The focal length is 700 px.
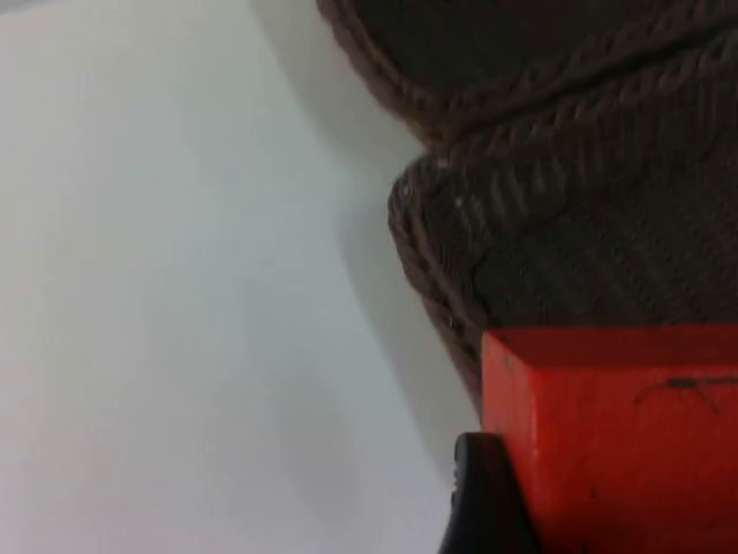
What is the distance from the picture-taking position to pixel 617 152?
1.204ft

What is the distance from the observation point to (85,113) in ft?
1.413

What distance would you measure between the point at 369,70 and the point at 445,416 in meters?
0.174

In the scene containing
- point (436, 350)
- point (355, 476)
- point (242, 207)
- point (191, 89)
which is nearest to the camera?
point (355, 476)

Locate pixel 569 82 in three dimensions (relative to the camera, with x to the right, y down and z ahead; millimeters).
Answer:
(94, -101, 345)

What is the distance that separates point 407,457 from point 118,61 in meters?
0.304

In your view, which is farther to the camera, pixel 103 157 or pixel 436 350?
pixel 103 157

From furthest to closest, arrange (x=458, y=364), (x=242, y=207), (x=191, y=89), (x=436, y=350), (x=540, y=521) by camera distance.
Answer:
(x=191, y=89), (x=242, y=207), (x=436, y=350), (x=458, y=364), (x=540, y=521)

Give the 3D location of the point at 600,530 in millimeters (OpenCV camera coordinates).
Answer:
(30, 31, 93)

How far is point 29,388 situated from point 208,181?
145 millimetres

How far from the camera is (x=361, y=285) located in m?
0.379

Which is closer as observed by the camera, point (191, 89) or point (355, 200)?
point (355, 200)

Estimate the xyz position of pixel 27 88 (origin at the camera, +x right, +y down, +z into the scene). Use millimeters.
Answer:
(-214, -124, 439)

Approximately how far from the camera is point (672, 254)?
365 millimetres

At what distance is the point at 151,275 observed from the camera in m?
0.384

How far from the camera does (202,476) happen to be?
33.8 centimetres

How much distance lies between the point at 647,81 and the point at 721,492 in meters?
0.303

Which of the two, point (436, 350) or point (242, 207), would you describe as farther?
point (242, 207)

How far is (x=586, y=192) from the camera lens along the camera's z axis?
0.375 m

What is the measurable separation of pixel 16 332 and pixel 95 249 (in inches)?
2.31

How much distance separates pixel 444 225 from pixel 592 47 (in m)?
0.114

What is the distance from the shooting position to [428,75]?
41.2 cm

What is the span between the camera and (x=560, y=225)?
372 mm
